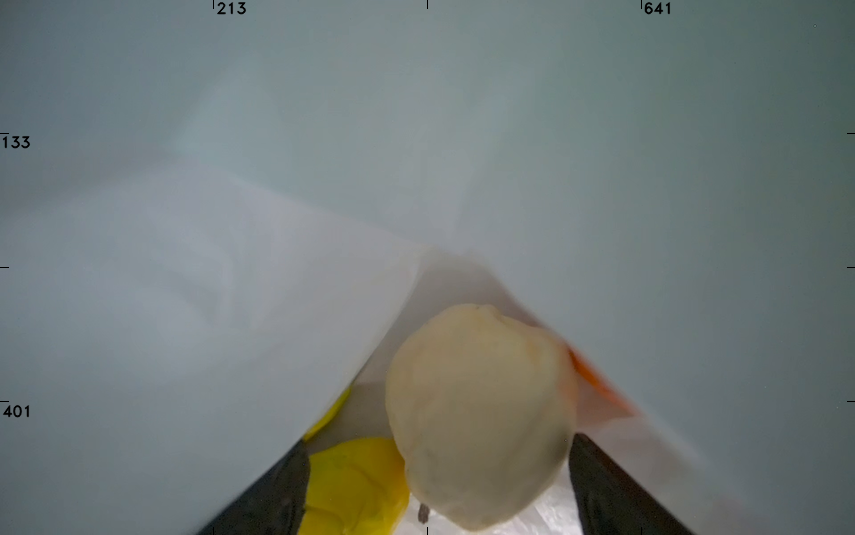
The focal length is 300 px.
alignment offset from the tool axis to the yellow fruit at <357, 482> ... 0.03 metres left; 0.04 metres down
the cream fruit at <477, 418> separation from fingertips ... 0.02 metres
